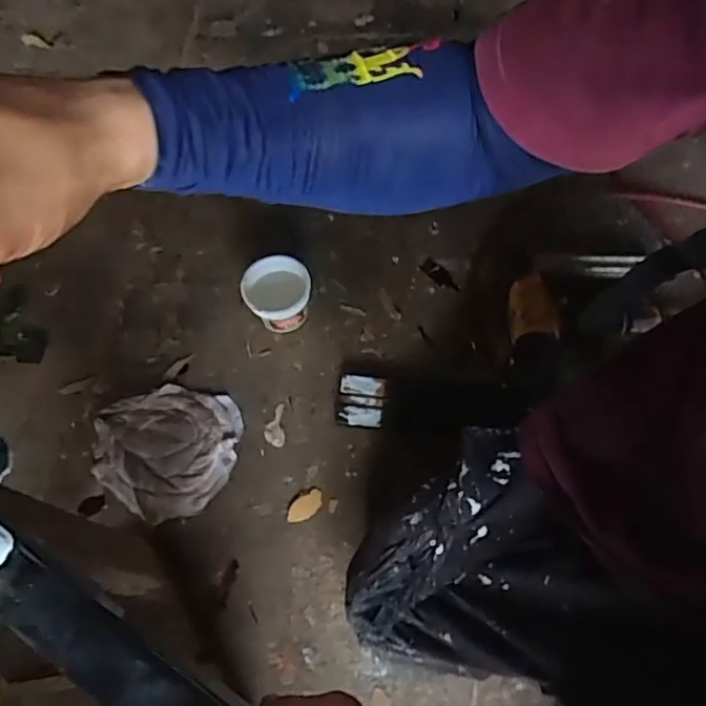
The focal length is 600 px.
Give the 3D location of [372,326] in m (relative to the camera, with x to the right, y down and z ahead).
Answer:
(0.028, -0.039, 0.868)

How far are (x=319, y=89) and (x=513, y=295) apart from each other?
0.578 m

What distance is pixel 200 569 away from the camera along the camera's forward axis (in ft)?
2.394

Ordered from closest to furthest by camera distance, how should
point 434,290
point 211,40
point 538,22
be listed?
point 538,22
point 434,290
point 211,40

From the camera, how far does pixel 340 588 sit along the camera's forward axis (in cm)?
71.9

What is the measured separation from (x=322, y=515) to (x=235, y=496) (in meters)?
0.115

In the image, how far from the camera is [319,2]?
3.832 ft

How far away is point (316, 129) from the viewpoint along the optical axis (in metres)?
0.296

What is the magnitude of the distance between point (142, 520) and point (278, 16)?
96.5cm

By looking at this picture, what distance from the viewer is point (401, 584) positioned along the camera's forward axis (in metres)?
0.569

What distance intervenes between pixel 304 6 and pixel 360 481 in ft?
3.073

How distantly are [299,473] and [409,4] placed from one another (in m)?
0.931

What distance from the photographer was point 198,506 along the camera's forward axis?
767mm

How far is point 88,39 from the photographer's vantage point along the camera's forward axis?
3.804 ft

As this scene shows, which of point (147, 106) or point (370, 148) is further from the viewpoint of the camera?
point (370, 148)

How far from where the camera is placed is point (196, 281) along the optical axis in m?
0.909

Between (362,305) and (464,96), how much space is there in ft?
1.800

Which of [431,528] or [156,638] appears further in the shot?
[156,638]

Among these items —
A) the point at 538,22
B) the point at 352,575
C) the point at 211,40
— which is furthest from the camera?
the point at 211,40

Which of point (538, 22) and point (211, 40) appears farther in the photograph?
point (211, 40)

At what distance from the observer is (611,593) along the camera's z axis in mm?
425

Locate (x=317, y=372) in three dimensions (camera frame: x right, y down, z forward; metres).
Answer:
(-0.049, 0.027, 0.838)

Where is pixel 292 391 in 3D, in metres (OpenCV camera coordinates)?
(-0.084, 0.053, 0.832)
